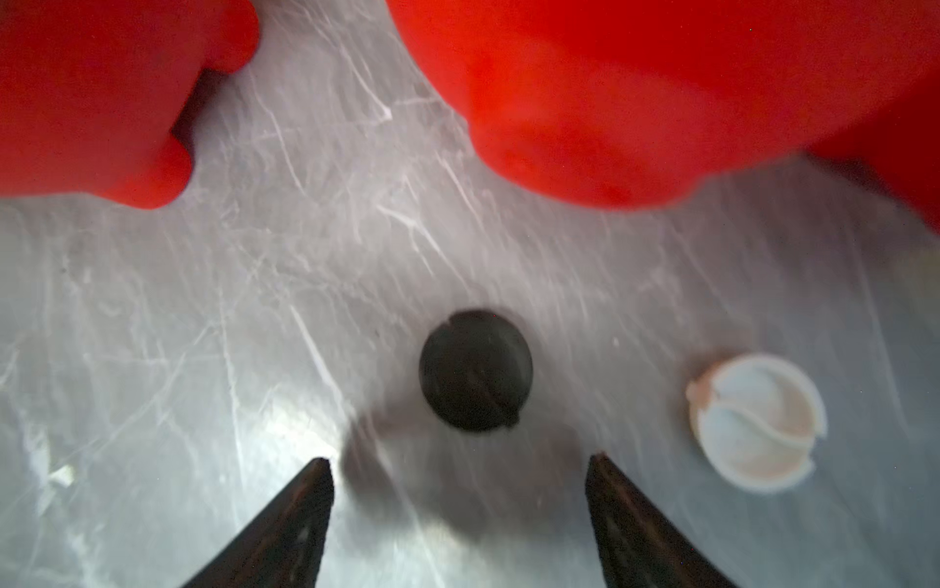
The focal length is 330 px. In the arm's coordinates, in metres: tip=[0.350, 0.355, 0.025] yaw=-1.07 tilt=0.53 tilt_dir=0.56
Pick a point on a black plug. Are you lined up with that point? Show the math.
Black plug: at (475, 370)
Going straight down, the gripper lands at: (462, 461)
Error right in the image ≈ 0.004 m
Error up in the image ≈ 0.028 m
Image right, in the arm's axes = (cos(yaw), sin(yaw)) = (cos(-1.07), sin(-1.07)) = (0.480, -0.877)
Image up, in the arm's axes = (-sin(yaw), cos(yaw)) = (0.877, 0.480)
Move = error right × image right + error up × image up = 0.004 × (0.480, -0.877) + 0.028 × (0.877, 0.480) = (0.026, 0.010) m
Goal = tip + move = (0.350, 0.355) + (0.026, 0.010) = (0.376, 0.365) m
Distance to move = √(0.026² + 0.010²) = 0.028 m
Lined up (within 0.02 m)? 0.028 ≥ 0.02, so no
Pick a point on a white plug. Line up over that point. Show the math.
White plug: at (757, 423)
Going straight down, the gripper lands at: (462, 461)
Error right in the image ≈ 0.086 m
Error up in the image ≈ 0.015 m
Image right, in the arm's axes = (cos(yaw), sin(yaw)) = (cos(-1.07), sin(-1.07)) = (0.480, -0.877)
Image up, in the arm's axes = (-sin(yaw), cos(yaw)) = (0.877, 0.480)
Move = error right × image right + error up × image up = 0.086 × (0.480, -0.877) + 0.015 × (0.877, 0.480) = (0.054, -0.068) m
Goal = tip + move = (0.350, 0.355) + (0.054, -0.068) = (0.404, 0.287) m
Distance to move = √(0.054² + (-0.068)²) = 0.087 m
Lined up before moving (within 0.02 m)? 0.087 ≥ 0.02, so no
